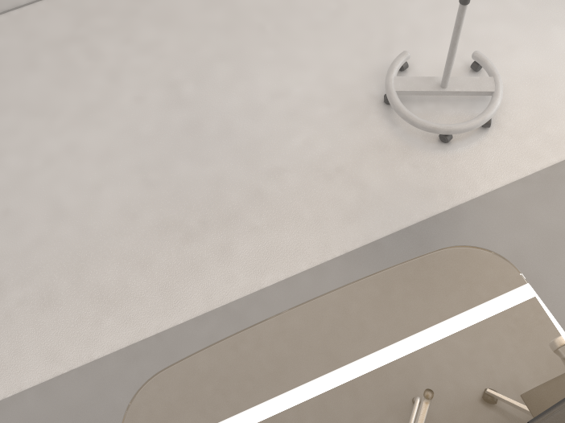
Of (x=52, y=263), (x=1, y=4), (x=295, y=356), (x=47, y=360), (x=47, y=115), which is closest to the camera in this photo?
(x=295, y=356)

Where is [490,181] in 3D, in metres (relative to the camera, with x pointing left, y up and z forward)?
(-0.94, 0.14, 3.24)

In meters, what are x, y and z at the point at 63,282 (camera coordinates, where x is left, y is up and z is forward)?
(0.96, -0.31, 3.11)

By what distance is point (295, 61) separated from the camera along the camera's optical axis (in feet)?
11.8

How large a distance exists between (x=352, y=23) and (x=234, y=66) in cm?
67

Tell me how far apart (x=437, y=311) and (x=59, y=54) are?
2.50 m

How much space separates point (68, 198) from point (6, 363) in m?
0.79

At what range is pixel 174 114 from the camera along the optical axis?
349 centimetres

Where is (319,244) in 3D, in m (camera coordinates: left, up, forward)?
(-0.16, -0.14, 3.13)

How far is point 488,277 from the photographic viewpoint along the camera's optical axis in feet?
7.40

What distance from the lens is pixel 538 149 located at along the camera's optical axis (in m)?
3.30

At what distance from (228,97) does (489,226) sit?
138 cm

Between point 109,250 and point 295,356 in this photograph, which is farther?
point 109,250

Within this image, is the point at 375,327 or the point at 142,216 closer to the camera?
the point at 375,327

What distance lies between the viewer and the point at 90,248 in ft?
10.4

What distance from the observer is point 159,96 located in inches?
140

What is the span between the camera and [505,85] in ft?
11.4

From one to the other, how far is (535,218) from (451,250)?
1006 mm

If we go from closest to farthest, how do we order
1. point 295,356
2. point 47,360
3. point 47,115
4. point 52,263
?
1. point 295,356
2. point 47,360
3. point 52,263
4. point 47,115

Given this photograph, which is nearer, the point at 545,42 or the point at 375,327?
the point at 375,327

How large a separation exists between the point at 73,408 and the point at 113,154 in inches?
46.9

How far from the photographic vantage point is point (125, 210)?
3255 mm

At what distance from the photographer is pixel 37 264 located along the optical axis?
3150 millimetres
